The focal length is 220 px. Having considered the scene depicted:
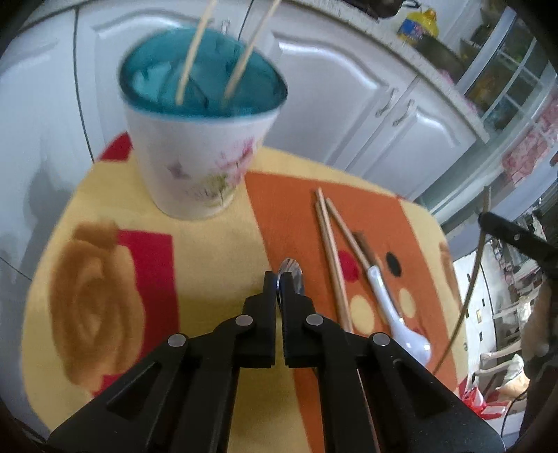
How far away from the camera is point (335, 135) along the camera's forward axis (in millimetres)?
574

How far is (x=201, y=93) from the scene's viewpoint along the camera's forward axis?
0.154m

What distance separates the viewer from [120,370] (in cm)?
10.0

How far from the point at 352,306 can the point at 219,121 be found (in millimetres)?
196

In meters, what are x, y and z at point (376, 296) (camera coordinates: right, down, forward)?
(0.110, 0.075, 0.208)

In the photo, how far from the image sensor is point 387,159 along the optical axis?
65.2cm

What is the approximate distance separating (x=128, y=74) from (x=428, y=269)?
41.4 centimetres

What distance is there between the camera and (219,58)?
14.4cm

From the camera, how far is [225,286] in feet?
0.550

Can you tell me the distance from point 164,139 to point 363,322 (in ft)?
0.744

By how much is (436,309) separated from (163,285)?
0.344 metres

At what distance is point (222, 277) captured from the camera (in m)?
0.171

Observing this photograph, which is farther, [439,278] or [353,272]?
[439,278]

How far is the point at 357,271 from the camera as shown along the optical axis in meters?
0.220

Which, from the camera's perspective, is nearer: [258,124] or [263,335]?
[263,335]

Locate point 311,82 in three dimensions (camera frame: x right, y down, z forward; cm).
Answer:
(8.5, -35.1, 42.9)

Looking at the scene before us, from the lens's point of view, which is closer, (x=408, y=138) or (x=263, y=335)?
(x=263, y=335)

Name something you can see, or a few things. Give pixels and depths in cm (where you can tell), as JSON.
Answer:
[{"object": "floral cup", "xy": [202, 167], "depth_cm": 12.5}, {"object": "white ceramic spoon", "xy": [408, 341], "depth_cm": 17.8}, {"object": "metal spoon", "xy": [295, 275]}]
